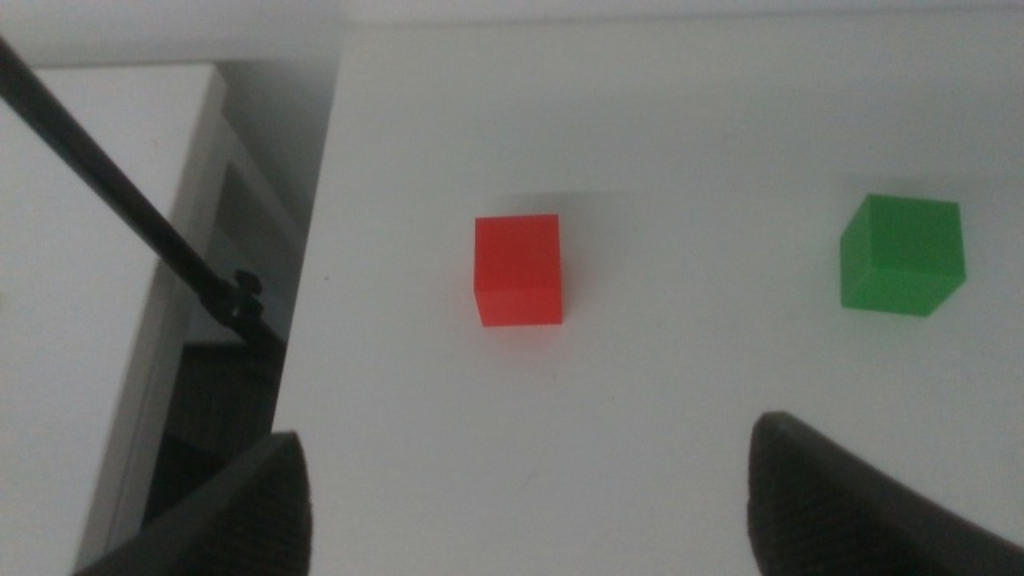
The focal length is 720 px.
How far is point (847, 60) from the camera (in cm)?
53.7
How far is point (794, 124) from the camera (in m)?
0.513
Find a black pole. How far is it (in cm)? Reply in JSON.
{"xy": [229, 301], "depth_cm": 51.7}
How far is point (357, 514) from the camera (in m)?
0.408
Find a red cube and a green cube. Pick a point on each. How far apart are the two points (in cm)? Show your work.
Red cube: at (517, 274), depth ≈ 41.4 cm
Green cube: at (901, 245), depth ≈ 40.7 cm
Difference in the image plane ≈ 21.5 cm
Depth difference = 41.4 - 40.7 = 0.7 cm
Total distance = √(difference in the image plane² + depth difference²) = √(21.5² + 0.7²) = 21.5 cm
